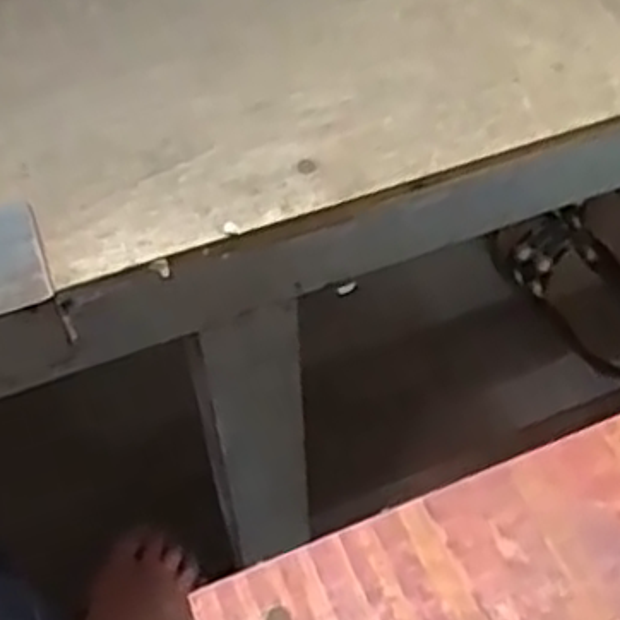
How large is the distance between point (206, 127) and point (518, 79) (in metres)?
0.15

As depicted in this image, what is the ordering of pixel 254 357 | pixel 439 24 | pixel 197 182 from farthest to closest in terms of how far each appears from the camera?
pixel 254 357 > pixel 439 24 > pixel 197 182

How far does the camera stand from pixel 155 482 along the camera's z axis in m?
1.23

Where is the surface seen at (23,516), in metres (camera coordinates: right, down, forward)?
(-0.301, 0.215, 1.199)

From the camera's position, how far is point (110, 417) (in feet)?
3.85

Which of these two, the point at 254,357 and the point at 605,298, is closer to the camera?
the point at 254,357

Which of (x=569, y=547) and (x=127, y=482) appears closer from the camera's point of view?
(x=569, y=547)

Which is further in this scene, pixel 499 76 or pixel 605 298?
pixel 605 298

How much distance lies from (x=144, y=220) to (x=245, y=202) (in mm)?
42

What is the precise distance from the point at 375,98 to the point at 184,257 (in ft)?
0.38

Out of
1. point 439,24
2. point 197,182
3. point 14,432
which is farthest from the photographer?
point 14,432

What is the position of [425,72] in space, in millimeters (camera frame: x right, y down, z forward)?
(54, -111, 488)

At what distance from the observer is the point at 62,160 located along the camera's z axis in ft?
1.50

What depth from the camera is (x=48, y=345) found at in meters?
0.45

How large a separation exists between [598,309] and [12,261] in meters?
0.91

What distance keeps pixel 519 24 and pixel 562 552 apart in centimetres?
24.7

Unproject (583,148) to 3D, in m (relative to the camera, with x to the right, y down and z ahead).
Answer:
(0.128, -0.075, 0.487)

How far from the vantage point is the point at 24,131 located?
46.9cm

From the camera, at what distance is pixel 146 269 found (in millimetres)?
441

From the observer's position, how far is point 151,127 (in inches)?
18.44

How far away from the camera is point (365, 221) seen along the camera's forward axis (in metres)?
0.47

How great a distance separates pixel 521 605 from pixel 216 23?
0.29m

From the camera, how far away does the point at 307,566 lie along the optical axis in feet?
1.36
